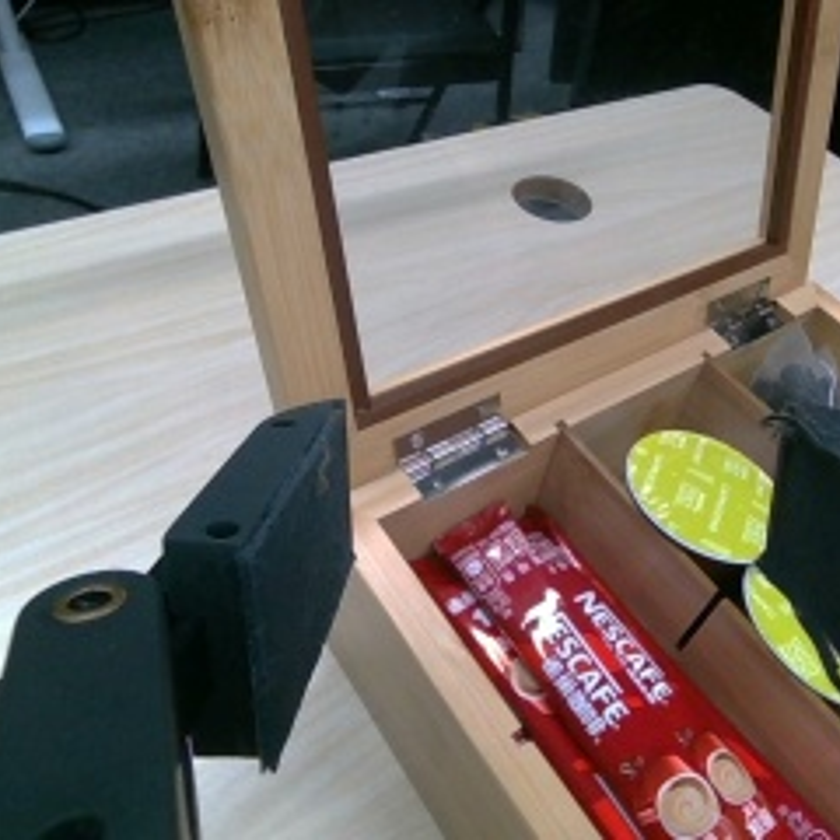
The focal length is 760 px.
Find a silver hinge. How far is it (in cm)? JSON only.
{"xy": [467, 442], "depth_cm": 22.9}
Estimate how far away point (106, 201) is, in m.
1.387
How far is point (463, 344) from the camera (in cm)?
22.8
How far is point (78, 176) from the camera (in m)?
1.423
